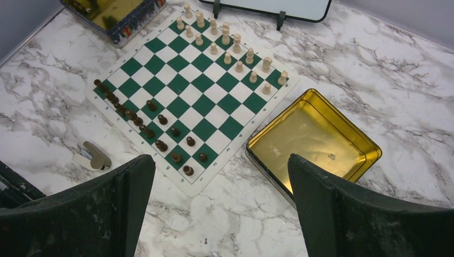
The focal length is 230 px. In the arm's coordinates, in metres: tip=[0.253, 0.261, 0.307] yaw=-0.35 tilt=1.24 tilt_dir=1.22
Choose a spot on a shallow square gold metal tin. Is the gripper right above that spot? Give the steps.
Shallow square gold metal tin: at (311, 132)
Where the gripper would land: (227, 198)
Error right in the picture ~ 0.165 m
Error up in the picture ~ 0.122 m
Picture right, in the arm's axes = (cos(yaw), sin(yaw)) = (cos(-0.35), sin(-0.35)) = (0.939, -0.343)
Picture up, in the arm's axes = (-sin(yaw), cos(yaw)) = (0.343, 0.939)
Move = error right * picture right + error up * picture up = 0.165 * (0.939, -0.343) + 0.122 * (0.343, 0.939) = (0.197, 0.058) m
New position = tip + move = (0.253, 0.261) + (0.197, 0.058) = (0.450, 0.319) m
Length of the move = sqrt(0.197**2 + 0.058**2) = 0.205 m
Lined up (within 0.02 m)? 0.205 >= 0.02, so no
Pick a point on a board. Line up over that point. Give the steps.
Board: at (209, 100)
Where the gripper would land: (227, 198)
Error right in the picture ~ -0.037 m
Error up in the picture ~ 0.195 m
Picture right, in the arm's axes = (cos(yaw), sin(yaw)) = (cos(-0.35), sin(-0.35)) = (0.939, -0.343)
Picture up, in the arm's axes = (-sin(yaw), cos(yaw)) = (0.343, 0.939)
Move = error right * picture right + error up * picture up = -0.037 * (0.939, -0.343) + 0.195 * (0.343, 0.939) = (0.032, 0.196) m
New position = tip + move = (0.253, 0.261) + (0.032, 0.196) = (0.285, 0.457) m
Length of the move = sqrt(0.032**2 + 0.196**2) = 0.199 m
Lined up to begin with (within 0.02 m)? 0.199 >= 0.02, so no
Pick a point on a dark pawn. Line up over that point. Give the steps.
Dark pawn: at (189, 140)
Where the gripper would land: (227, 198)
Error right in the picture ~ -0.070 m
Error up in the picture ~ 0.103 m
Picture right, in the arm's axes = (cos(yaw), sin(yaw)) = (cos(-0.35), sin(-0.35)) = (0.939, -0.343)
Picture up, in the arm's axes = (-sin(yaw), cos(yaw)) = (0.343, 0.939)
Move = error right * picture right + error up * picture up = -0.070 * (0.939, -0.343) + 0.103 * (0.343, 0.939) = (-0.030, 0.121) m
New position = tip + move = (0.253, 0.261) + (-0.030, 0.121) = (0.223, 0.382) m
Length of the move = sqrt((-0.030)**2 + 0.121**2) = 0.125 m
Lined up to begin with (within 0.02 m)? 0.125 >= 0.02, so no
